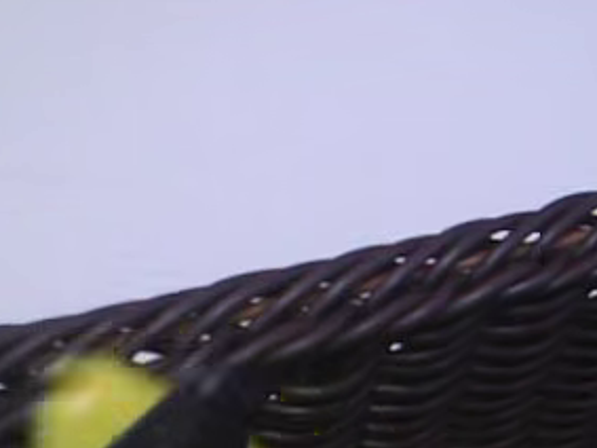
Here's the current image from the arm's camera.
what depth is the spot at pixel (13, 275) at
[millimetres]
269
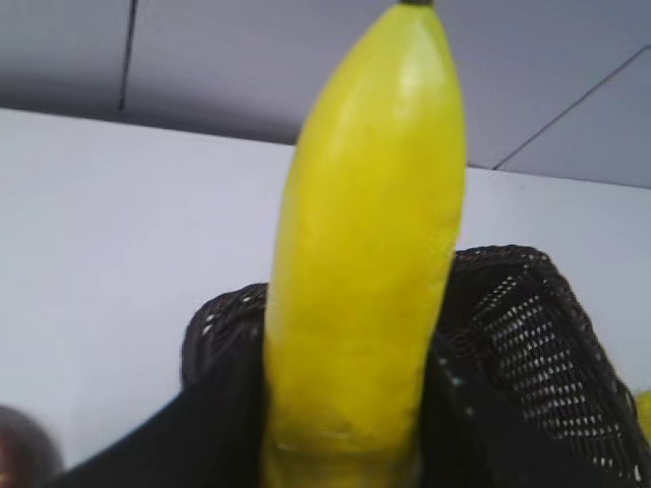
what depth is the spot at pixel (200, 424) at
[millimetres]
76
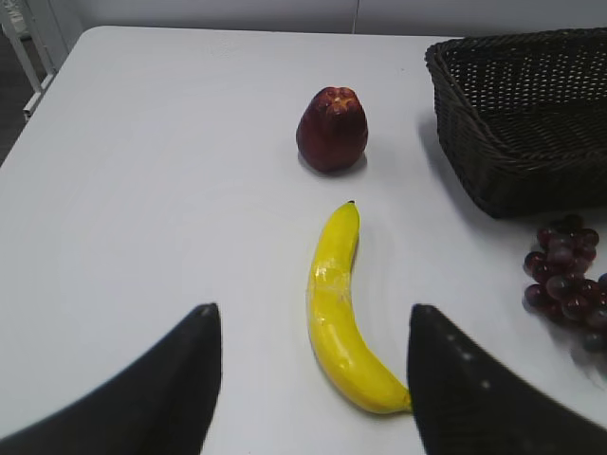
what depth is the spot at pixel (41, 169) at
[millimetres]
483
